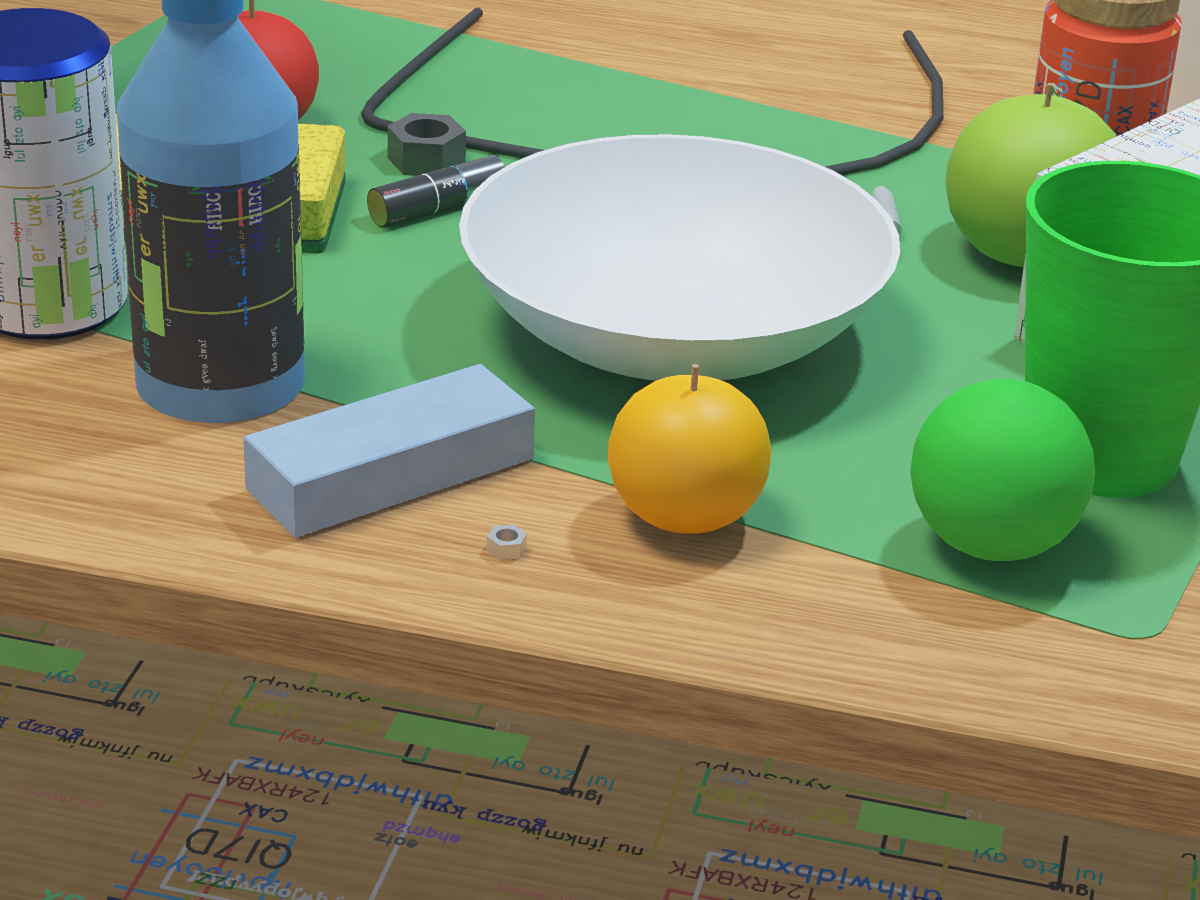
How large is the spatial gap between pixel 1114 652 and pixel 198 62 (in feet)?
1.29

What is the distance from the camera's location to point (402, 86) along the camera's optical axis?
1282mm

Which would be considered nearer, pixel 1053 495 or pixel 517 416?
pixel 1053 495

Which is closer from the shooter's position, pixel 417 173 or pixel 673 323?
pixel 673 323

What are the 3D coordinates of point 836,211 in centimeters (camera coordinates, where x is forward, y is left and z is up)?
(110.6, -10.2, 10.3)

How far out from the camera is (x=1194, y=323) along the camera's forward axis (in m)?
0.94

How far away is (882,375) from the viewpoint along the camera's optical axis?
1.06 metres

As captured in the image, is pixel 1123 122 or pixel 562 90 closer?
pixel 1123 122

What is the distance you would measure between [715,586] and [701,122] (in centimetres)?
39.1

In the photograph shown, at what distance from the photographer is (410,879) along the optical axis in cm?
169.8

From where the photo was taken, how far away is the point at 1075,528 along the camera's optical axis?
97.0cm

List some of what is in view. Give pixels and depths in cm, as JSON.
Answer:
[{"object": "nut", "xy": [506, 542], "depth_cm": 93.7}, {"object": "cup", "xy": [1118, 312], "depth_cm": 93.5}]

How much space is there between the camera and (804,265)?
110.6 centimetres

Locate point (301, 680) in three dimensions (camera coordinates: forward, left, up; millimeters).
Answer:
(1874, 218, -168)

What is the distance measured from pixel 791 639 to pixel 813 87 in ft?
1.55

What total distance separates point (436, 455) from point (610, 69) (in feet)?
1.32

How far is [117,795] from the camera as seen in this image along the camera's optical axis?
69.23 inches

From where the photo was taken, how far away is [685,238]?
1130 millimetres
